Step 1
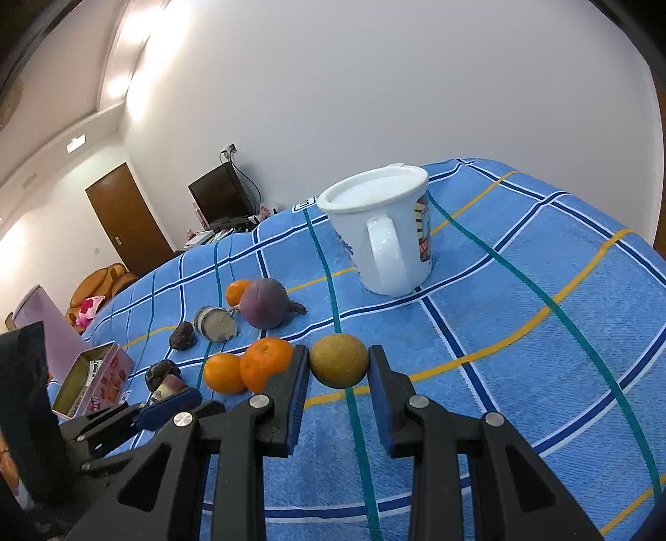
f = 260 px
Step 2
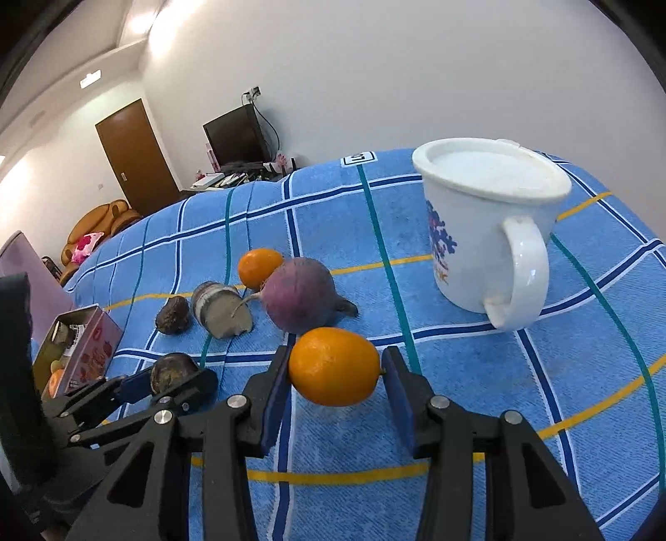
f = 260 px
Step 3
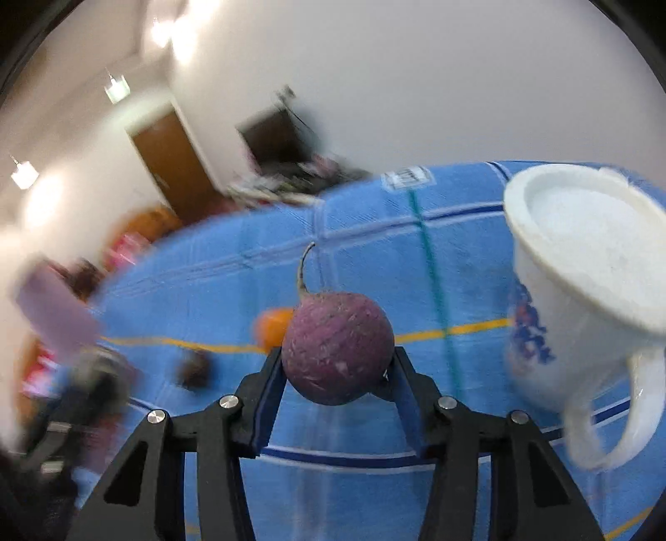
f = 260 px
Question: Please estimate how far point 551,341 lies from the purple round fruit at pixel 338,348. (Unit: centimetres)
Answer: 7.7 cm

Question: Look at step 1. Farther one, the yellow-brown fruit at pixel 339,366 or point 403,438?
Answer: The yellow-brown fruit at pixel 339,366

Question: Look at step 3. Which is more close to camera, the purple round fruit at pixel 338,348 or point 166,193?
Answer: The purple round fruit at pixel 338,348

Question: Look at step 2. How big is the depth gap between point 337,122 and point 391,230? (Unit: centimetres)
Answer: 92.6 cm

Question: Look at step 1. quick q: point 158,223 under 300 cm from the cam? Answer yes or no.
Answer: No

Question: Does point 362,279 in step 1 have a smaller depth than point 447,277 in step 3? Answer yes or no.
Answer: No

